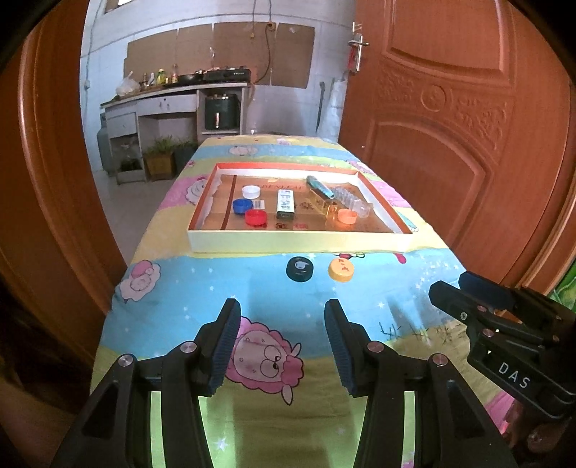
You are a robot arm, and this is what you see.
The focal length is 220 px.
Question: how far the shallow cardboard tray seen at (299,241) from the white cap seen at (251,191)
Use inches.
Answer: ~6.1 in

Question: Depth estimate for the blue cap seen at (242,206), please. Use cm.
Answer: ~31.9 cm

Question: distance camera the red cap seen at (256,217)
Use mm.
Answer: ~295 mm

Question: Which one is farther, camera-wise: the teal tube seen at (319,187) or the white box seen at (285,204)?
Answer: the teal tube

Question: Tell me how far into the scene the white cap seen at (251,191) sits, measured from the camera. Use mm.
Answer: ~365 mm

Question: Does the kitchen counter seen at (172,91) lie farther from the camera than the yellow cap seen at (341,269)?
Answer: yes

